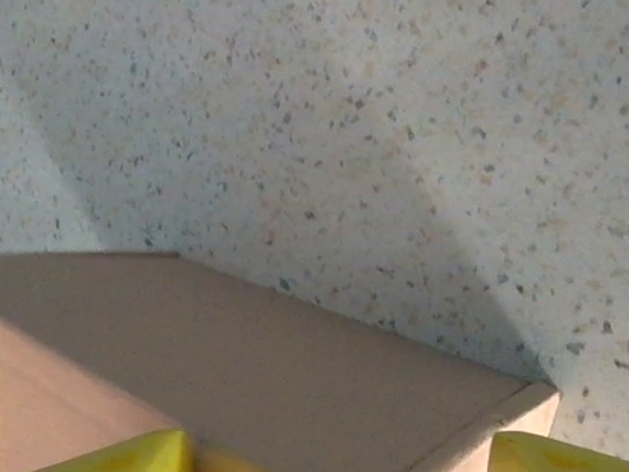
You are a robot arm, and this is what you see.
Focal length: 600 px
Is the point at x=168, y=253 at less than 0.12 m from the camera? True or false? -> False.
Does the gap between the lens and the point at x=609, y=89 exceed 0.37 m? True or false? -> False.
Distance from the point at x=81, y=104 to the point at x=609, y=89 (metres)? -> 0.22 m.
